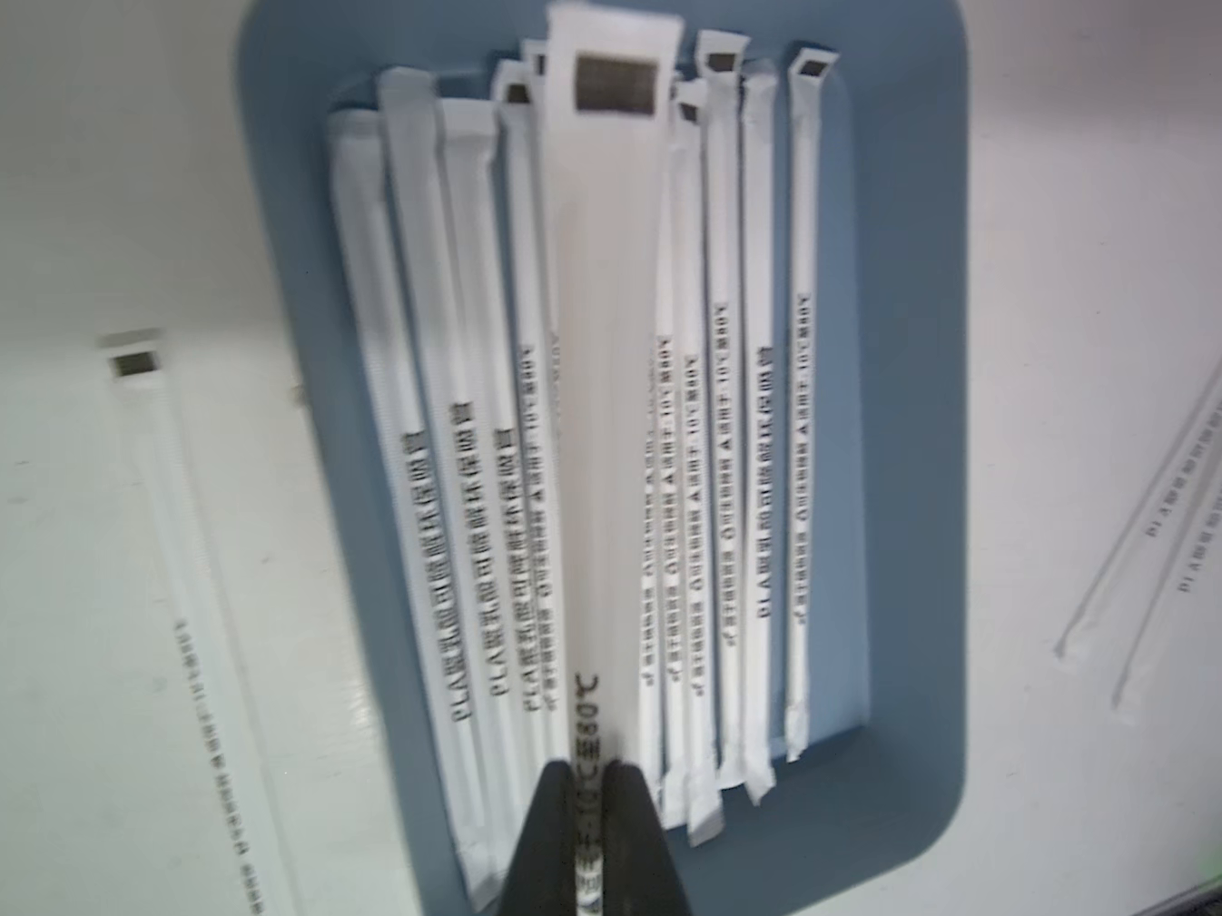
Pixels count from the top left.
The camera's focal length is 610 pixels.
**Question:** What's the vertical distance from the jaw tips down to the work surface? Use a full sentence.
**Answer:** The tool tip's height over the work surface is 110 millimetres.

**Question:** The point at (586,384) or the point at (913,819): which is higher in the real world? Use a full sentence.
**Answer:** Of the point at (586,384) and the point at (913,819), the point at (586,384) is higher.

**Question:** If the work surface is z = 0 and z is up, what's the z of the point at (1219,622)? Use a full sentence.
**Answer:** Relative to the work surface, the height of the point at (1219,622) is 0 millimetres.

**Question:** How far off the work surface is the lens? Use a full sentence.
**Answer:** The lens's height over the work surface is 190 millimetres.

